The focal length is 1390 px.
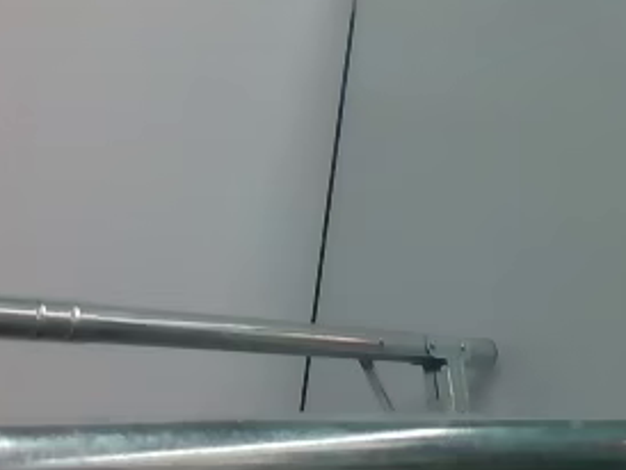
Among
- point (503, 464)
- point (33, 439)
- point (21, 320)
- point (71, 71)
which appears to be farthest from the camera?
point (71, 71)

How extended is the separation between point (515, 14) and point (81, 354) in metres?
0.485

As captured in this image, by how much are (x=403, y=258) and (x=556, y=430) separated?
2.756 feet

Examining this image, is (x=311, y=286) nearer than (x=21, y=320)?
No

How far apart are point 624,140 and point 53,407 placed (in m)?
0.518

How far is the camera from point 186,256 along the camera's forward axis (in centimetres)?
121.5

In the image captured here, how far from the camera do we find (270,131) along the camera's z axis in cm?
127.7

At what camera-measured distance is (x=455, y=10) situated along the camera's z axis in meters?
1.293

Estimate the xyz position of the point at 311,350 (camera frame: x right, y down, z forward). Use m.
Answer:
(-0.001, 0.087, 1.063)

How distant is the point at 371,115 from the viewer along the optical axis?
1.343 metres

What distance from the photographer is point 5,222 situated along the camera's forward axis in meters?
1.074

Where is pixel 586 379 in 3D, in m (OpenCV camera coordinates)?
(0.236, 0.126, 1.195)

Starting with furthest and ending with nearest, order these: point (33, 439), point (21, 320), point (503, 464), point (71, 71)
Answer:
point (71, 71) → point (21, 320) → point (503, 464) → point (33, 439)

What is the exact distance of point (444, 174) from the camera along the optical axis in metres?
1.292

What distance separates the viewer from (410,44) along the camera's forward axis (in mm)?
1321

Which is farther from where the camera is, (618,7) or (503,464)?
(618,7)

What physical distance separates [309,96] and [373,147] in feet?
0.265

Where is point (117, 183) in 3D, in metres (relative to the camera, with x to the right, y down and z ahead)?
(-0.155, -0.041, 1.151)

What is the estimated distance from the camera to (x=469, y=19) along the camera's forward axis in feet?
4.214

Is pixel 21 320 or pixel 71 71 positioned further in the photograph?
pixel 71 71

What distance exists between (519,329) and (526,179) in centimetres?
13.6

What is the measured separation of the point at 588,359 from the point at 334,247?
11.40 inches

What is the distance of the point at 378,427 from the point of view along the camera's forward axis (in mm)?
414
